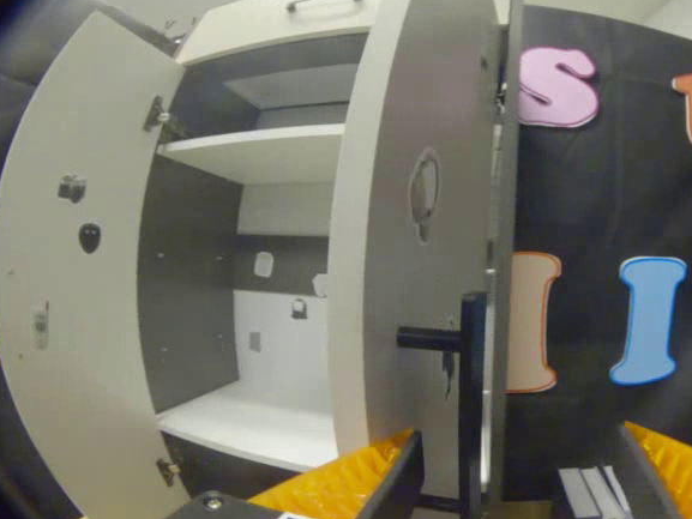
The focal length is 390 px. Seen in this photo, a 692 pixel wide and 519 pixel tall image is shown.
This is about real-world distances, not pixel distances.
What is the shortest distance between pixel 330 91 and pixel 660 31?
0.786m

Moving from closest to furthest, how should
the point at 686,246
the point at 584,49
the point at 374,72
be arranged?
the point at 374,72, the point at 686,246, the point at 584,49

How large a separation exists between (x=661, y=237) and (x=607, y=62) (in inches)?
17.90

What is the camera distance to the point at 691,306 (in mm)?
502

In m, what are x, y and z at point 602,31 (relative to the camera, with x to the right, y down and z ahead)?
(0.501, -0.619, 0.586)

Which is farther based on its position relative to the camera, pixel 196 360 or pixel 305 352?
pixel 305 352

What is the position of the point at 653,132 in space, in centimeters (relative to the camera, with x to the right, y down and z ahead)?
(56.6, -30.6, 53.1)

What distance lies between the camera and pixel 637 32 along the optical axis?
0.554m

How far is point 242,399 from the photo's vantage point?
641 mm

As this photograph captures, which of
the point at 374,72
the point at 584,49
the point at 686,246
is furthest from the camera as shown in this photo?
the point at 584,49

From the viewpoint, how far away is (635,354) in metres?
0.550

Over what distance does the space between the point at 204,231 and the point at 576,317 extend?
692 millimetres

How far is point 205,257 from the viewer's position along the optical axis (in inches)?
26.15

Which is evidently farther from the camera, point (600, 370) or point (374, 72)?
point (600, 370)

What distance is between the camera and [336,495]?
100mm

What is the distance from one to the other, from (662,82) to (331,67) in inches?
26.68

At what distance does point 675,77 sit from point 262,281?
0.998 m

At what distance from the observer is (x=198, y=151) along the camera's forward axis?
1.671 feet

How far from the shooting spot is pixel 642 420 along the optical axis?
54.1cm

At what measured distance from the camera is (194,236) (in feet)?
2.071

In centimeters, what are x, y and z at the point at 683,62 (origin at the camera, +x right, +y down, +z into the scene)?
(68.2, -54.8, 50.6)

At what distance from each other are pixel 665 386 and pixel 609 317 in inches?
9.05
